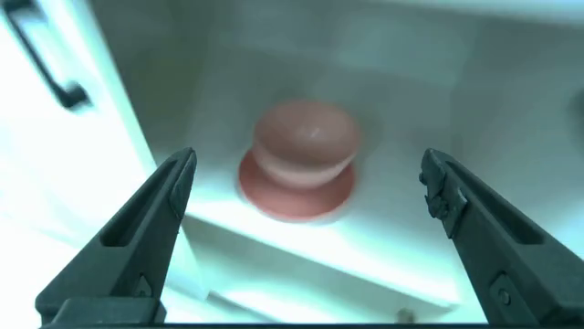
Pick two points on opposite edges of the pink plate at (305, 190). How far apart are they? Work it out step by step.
True size ≈ 14.6 cm
Edges: (240, 182), (348, 196)
Size in the image = √((348 - 240)² + (196 - 182)²) = 109 px
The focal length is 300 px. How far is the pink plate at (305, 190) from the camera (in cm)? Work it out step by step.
Distance from the camera = focal length × true size / size in the image = 300 × 14.6 / 109 = 40.2 cm
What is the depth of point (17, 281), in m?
0.739
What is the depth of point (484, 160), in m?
0.393
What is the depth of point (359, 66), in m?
0.641
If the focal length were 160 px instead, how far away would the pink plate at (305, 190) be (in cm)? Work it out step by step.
Distance from the camera = focal length × true size / size in the image = 160 × 14.6 / 109 = 21.4 cm
